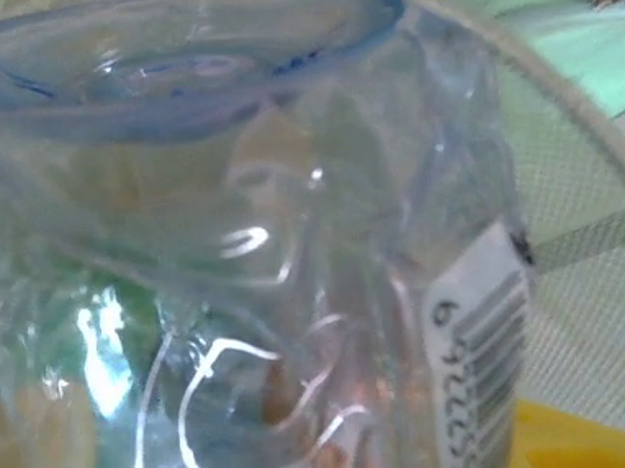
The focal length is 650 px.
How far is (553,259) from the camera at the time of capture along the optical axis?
0.242 m

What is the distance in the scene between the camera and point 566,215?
23.4 centimetres

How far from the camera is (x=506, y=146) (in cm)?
22.9

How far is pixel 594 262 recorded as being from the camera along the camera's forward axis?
23.5 centimetres

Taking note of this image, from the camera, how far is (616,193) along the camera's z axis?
22.5cm

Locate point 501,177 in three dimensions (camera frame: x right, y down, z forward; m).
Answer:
(0.065, -0.020, 0.230)

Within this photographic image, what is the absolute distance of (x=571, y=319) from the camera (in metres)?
0.245

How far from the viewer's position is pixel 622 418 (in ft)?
0.760

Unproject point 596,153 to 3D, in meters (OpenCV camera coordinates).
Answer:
(0.094, -0.027, 0.221)

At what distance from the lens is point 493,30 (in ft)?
0.712

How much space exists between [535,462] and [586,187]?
0.565 feet

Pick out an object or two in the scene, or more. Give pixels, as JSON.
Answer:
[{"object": "clear bottle", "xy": [197, 275]}]
